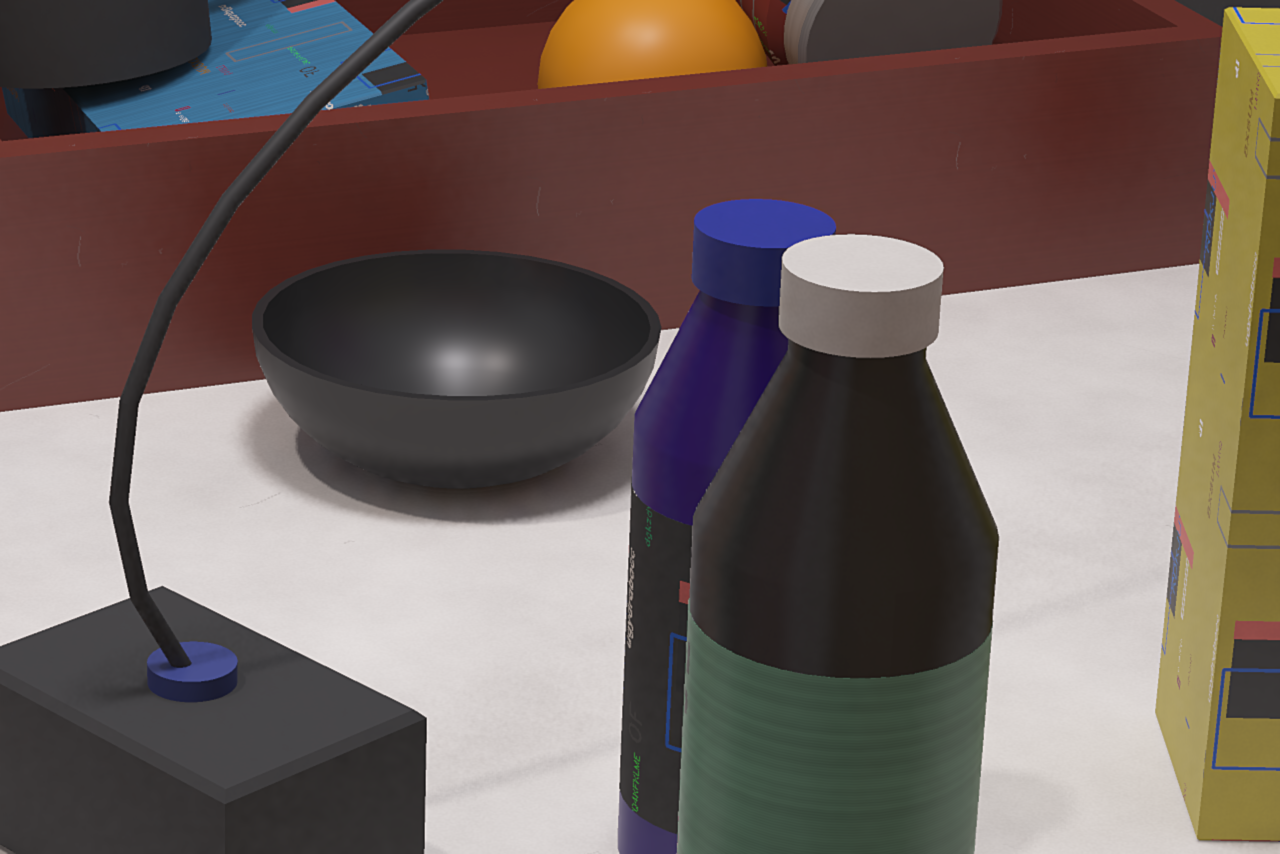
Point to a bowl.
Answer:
(455, 351)

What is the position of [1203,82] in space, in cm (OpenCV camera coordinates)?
(17.5, -10.7, 123.4)

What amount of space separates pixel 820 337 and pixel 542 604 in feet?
0.955

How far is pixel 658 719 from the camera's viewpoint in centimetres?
86.6

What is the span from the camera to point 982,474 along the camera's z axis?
1.099m

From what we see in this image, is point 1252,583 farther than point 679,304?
No

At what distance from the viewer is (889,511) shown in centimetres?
73.7

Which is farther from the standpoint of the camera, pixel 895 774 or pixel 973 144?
pixel 973 144

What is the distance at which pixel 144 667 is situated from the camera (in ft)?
2.863

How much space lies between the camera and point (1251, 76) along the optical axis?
866 mm

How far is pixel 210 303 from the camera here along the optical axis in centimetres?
112.6

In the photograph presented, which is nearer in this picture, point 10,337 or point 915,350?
point 915,350

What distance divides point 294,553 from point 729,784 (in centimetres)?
29.6

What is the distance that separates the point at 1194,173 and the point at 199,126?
12.76 inches

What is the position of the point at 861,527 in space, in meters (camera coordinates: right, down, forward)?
(0.041, 0.019, 0.736)

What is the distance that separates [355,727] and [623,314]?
0.924 feet

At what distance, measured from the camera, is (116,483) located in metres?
0.840

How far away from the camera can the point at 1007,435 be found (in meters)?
1.125
